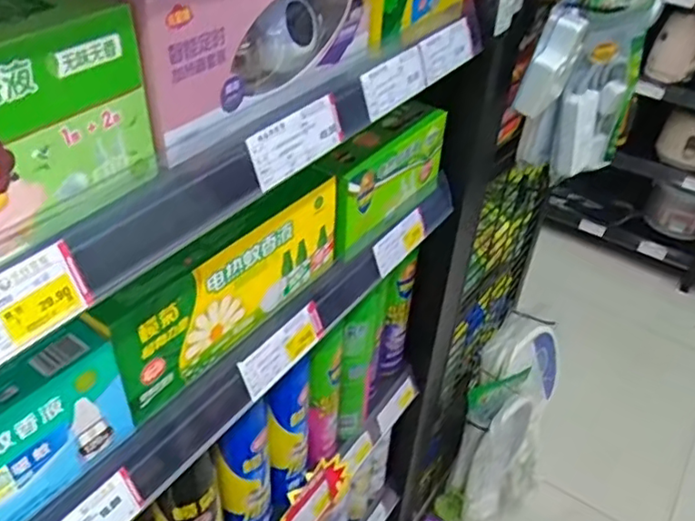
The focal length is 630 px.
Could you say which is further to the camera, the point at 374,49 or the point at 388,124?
the point at 388,124

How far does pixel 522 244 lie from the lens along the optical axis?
1.250 meters

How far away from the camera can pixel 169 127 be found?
370 millimetres

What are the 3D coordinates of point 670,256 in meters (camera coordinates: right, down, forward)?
(1.334, -0.017, 2.594)

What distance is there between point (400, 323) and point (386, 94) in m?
0.458

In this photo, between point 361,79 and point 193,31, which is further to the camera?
point 361,79

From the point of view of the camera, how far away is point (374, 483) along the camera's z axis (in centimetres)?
114.1

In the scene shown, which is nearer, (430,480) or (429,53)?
(429,53)

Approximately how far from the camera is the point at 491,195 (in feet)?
3.511

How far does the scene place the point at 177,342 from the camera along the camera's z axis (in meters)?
0.477

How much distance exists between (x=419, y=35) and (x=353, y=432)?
1.747 feet

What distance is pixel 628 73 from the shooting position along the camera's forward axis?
0.878m

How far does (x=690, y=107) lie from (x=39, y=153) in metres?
2.560

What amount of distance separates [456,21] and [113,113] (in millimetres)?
391

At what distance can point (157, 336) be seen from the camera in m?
0.452

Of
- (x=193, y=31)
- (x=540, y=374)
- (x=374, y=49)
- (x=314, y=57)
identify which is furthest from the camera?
(x=540, y=374)

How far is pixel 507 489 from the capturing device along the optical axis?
149.3 cm

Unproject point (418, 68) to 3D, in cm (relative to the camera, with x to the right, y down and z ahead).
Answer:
(6.3, -17.0, 55.5)

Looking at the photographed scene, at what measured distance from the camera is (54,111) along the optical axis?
0.996 feet

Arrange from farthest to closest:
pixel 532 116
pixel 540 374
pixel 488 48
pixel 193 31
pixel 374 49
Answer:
pixel 540 374 → pixel 532 116 → pixel 488 48 → pixel 374 49 → pixel 193 31

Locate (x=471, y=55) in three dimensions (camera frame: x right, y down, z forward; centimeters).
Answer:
(12.3, -20.3, 62.2)

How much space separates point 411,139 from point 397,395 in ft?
1.547

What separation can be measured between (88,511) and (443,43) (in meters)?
0.488
